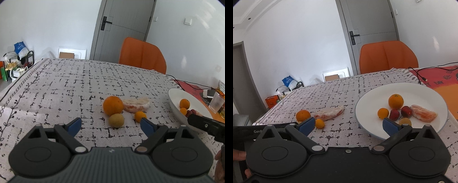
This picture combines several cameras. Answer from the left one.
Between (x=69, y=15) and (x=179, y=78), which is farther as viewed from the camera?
(x=69, y=15)

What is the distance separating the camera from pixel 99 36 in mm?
1426

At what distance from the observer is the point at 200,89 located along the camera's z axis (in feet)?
2.021

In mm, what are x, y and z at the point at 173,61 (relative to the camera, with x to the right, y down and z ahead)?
(725, -385, 1023)

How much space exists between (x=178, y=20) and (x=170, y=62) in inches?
22.94

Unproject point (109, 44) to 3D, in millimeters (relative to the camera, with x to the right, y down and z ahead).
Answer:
(-35, -786, 1525)

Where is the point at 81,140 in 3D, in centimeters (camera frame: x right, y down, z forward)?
(-4.7, 7.3, 14.7)

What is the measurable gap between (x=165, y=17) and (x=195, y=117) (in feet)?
5.219

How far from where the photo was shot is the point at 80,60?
1.450ft

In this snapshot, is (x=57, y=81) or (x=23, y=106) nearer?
(x=23, y=106)

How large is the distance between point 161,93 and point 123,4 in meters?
1.604

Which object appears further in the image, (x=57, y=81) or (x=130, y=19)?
(x=130, y=19)

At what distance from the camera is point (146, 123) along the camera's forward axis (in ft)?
0.390

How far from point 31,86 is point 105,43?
4.959 feet

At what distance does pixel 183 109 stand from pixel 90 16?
1.615 m

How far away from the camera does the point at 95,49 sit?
153.2 centimetres

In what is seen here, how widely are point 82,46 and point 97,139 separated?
5.245 ft

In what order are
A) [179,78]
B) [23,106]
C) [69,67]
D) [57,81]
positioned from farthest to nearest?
[179,78] > [69,67] > [57,81] > [23,106]

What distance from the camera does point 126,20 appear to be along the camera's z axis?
1.342 metres

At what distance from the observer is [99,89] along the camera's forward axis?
0.269 meters

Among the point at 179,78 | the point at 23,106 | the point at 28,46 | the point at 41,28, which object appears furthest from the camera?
the point at 28,46

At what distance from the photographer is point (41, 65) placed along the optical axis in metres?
0.323

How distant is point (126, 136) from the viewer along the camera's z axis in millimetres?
173
